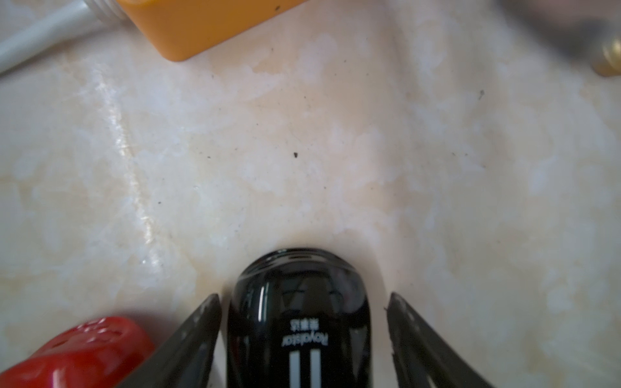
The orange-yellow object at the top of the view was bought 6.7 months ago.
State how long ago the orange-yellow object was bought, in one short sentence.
The orange-yellow object was bought 6.7 months ago.

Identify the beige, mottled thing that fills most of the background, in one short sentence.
It is a flat surface with a marble-like pattern, such as a tabletop or tiled floor.

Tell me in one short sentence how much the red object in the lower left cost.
I can't tell what the red object cost from this photo.

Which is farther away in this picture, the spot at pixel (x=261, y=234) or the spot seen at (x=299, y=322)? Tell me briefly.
Looks like the spot at pixel (x=261, y=234).

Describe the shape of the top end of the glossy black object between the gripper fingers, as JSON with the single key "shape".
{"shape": "rounded"}

